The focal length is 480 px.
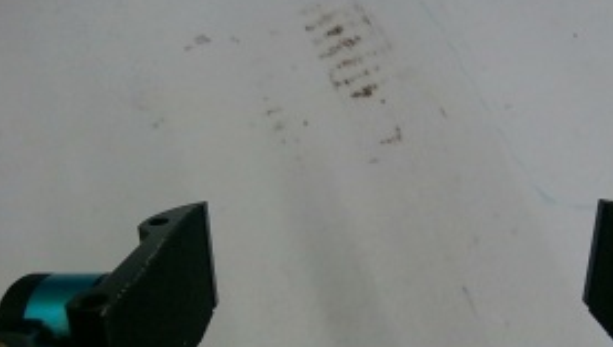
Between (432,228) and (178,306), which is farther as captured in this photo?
(432,228)

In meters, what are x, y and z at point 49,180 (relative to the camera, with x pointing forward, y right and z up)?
(0.270, -0.137, -0.004)

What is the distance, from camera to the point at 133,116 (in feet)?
0.927

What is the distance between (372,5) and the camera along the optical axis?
1.000 feet

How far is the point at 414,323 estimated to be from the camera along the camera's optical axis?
234 mm

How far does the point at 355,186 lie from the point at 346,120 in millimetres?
41

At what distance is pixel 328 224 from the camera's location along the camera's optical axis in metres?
0.255

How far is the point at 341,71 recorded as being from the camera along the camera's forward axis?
0.946 feet

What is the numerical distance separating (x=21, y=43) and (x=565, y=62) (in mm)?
328

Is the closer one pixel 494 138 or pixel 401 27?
pixel 494 138

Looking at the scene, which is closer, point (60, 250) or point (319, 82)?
point (60, 250)

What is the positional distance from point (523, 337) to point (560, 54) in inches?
6.88

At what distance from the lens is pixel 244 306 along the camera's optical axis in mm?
241

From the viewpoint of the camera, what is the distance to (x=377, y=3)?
0.306m

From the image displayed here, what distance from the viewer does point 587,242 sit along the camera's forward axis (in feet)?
0.805

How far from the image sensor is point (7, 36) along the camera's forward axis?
0.305 metres

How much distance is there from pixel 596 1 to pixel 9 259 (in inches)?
14.84

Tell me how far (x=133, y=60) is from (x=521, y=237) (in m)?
0.243

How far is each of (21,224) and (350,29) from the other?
213mm

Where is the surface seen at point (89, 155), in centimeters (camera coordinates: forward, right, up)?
(27.5, -11.7, 0.9)

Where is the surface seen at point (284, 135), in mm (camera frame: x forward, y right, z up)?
(275, -12, 21)

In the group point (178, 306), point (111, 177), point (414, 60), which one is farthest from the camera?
point (414, 60)

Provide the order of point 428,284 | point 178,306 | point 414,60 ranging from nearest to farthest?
1. point 178,306
2. point 428,284
3. point 414,60
